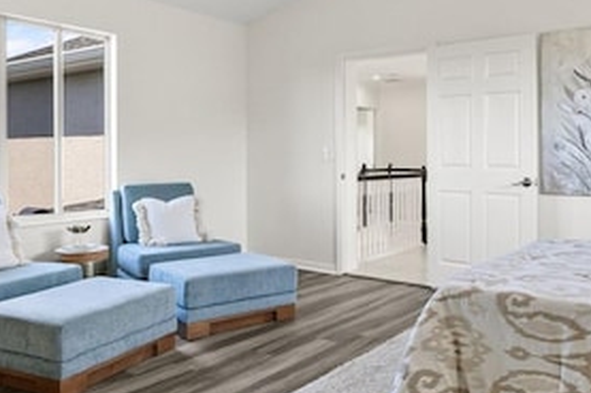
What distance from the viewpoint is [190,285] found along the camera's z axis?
12.8 feet

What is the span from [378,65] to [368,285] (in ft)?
10.2

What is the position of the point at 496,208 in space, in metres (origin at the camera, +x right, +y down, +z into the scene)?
(1.74, 0.09, 4.84)

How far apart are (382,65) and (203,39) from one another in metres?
2.54

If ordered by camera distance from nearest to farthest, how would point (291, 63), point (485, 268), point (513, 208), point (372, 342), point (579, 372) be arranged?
point (579, 372), point (485, 268), point (372, 342), point (513, 208), point (291, 63)

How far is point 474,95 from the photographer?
16.1ft

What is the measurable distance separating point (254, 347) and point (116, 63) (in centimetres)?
297

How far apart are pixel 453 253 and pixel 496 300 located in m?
3.15

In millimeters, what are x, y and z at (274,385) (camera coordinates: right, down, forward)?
(-96, 985, 3110)

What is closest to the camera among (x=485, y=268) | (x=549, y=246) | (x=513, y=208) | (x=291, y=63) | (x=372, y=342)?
(x=485, y=268)

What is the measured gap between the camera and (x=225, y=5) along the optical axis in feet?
19.2

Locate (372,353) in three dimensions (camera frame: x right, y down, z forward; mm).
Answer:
(482, 940, 3520)

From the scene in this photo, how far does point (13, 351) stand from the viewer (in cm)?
307

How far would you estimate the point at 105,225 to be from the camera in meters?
5.29

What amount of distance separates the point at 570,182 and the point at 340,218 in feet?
7.48

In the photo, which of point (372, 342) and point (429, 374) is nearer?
point (429, 374)

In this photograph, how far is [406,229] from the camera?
793 centimetres

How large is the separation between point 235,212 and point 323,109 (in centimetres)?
154

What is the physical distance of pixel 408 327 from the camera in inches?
160

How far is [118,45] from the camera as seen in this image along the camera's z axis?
5.26m

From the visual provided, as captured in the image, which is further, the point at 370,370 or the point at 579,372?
the point at 370,370

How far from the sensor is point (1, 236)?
4.01m

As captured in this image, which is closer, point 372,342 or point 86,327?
point 86,327
